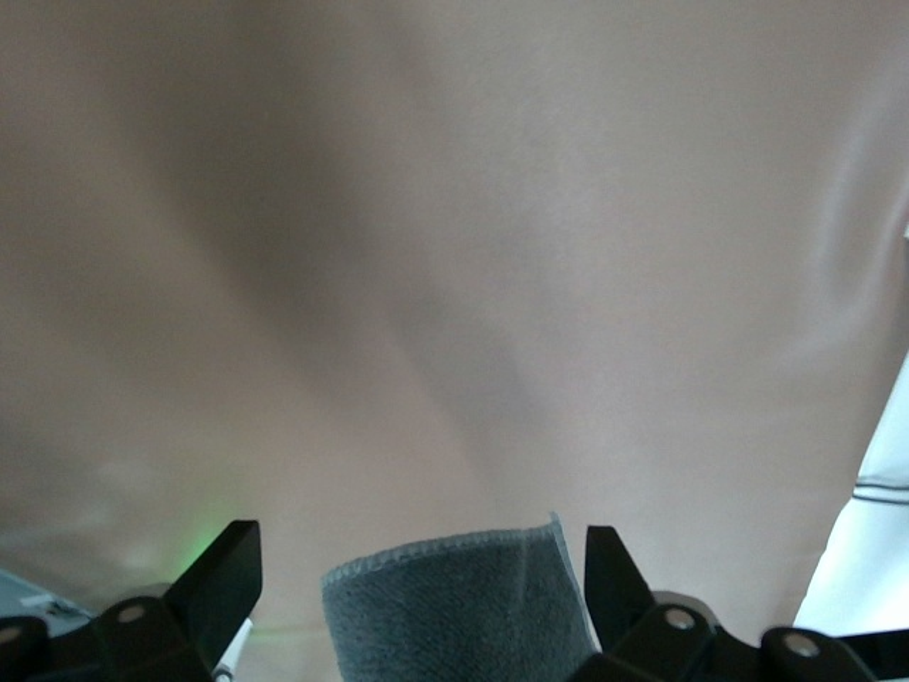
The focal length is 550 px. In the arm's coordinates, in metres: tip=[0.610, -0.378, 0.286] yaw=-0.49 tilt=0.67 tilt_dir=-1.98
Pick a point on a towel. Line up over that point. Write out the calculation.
Towel: pixel (455, 604)
Spot straight below the gripper: (413, 151)
Offset right in the picture ≈ 0.008 m
Offset up in the picture ≈ -0.019 m
Picture right, in the arm's axes = (cos(yaw), sin(yaw)) = (cos(-0.49), sin(-0.49)) = (0.882, -0.471)
Picture up, in the arm's axes = (-sin(yaw), cos(yaw)) = (0.471, 0.882)
Move = offset right * picture right + offset up * picture up = 0.008 * (0.882, -0.471) + (-0.019) * (0.471, 0.882) = (-0.002, -0.021) m
Goal = tip + move = (0.610, -0.378) + (-0.002, -0.021) = (0.608, -0.399) m
Length of the move = sqrt((-0.002)^2 + (-0.021)^2) = 0.021 m
Lined up already (within 0.02 m)? 0.021 >= 0.02, so no
